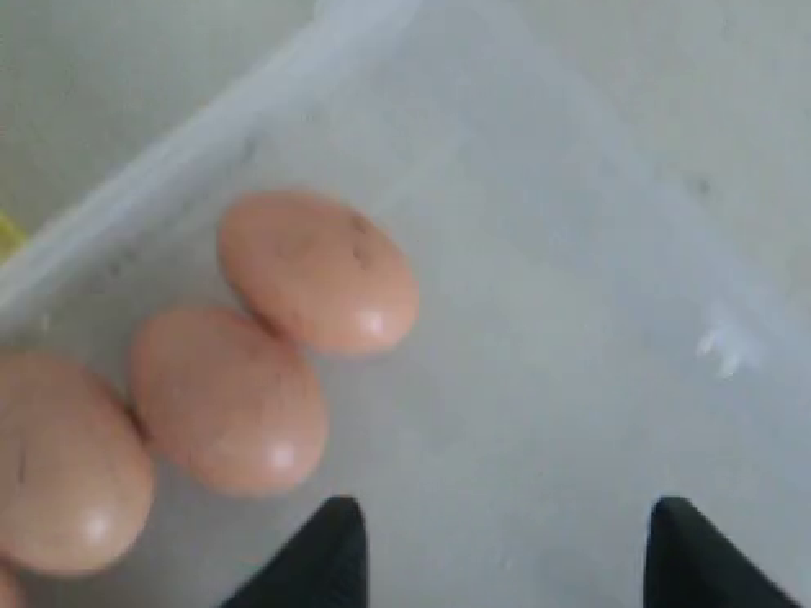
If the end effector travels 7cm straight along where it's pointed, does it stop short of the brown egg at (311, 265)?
yes
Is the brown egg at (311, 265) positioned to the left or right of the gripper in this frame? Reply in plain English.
Relative to the gripper, the brown egg at (311, 265) is on the left.
